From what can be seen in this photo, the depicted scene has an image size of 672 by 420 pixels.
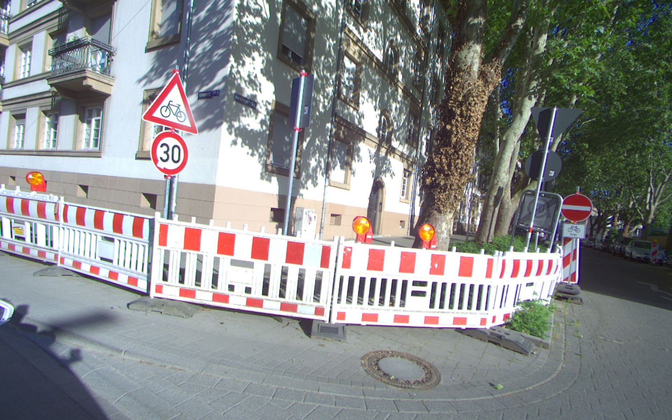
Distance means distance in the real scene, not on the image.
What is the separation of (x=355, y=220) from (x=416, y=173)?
7801mm

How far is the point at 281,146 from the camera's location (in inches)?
428

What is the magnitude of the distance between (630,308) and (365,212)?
986cm

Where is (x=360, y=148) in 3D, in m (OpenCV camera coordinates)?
(0.97, -2.91, 14.75)

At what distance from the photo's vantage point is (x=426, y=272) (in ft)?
13.9

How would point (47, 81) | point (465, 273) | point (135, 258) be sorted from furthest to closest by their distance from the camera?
point (47, 81) → point (135, 258) → point (465, 273)

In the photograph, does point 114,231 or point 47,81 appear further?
point 47,81

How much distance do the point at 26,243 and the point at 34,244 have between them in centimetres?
32

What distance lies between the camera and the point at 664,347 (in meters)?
5.03

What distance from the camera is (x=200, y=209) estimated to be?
8949 mm

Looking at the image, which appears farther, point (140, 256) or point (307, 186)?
point (307, 186)

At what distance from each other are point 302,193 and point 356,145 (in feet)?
13.2

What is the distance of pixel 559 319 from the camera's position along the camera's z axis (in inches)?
231

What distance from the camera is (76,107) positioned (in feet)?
42.4

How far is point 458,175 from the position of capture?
6.31 m

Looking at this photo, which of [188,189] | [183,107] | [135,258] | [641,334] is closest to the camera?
[183,107]

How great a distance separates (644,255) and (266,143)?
25.8 m

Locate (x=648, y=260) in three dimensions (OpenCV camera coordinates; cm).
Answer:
(2017, 258, 2244)

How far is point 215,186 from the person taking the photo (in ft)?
28.5

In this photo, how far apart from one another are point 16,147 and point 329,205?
1593cm

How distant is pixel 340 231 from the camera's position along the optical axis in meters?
14.1

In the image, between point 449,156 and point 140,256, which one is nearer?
point 449,156

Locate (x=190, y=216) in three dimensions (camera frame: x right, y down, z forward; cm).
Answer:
(-391, -8, 918)
